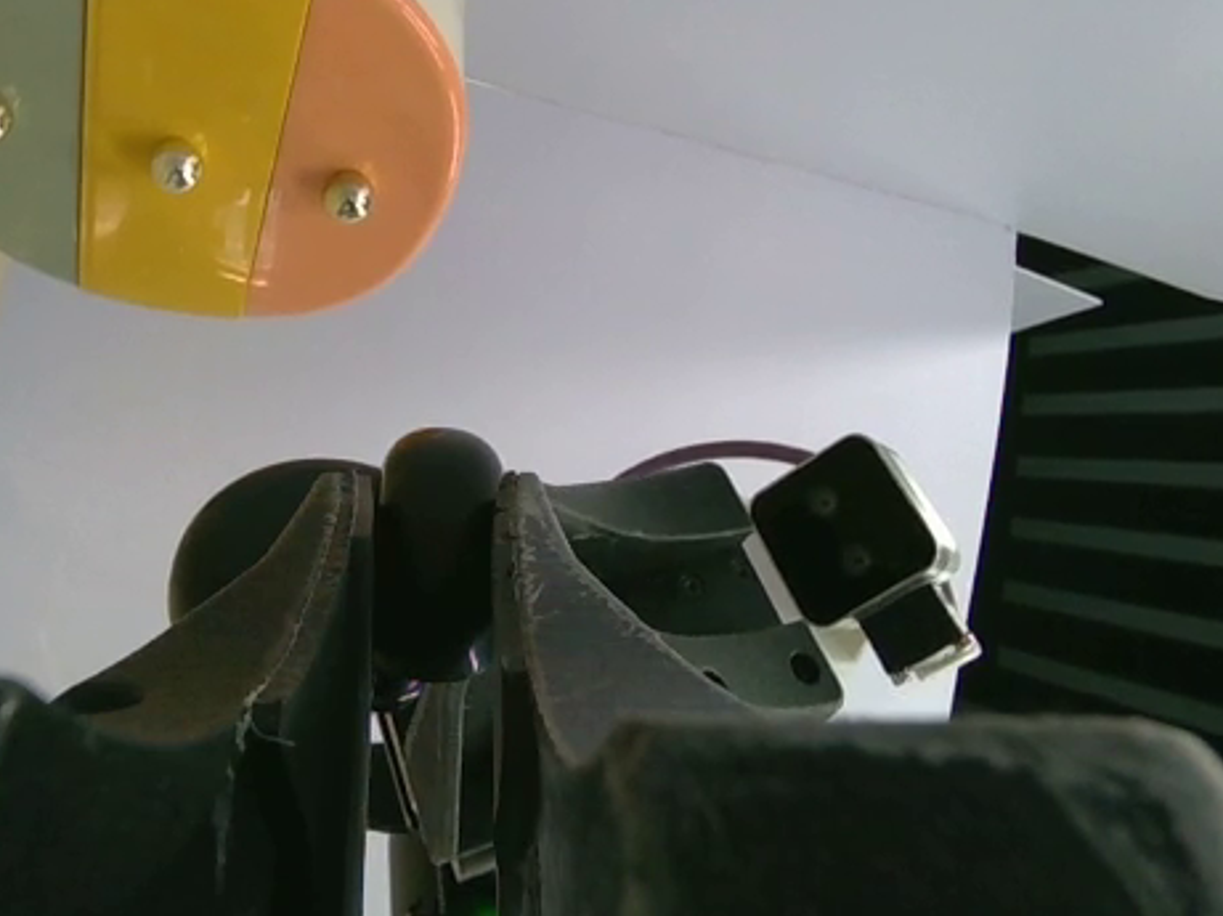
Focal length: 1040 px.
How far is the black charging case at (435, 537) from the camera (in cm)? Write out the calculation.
True size ≈ 3.3 cm
Edge pixels: (423, 681), (445, 429)
Size in the image = √((445 − 423)² + (681 − 429)²) = 253 px
Distance from the camera = focal length × true size ÷ size in the image = 1040 × 3.3 ÷ 253 = 13.6 cm
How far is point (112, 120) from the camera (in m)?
0.422
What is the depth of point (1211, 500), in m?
2.039
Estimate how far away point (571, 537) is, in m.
0.209
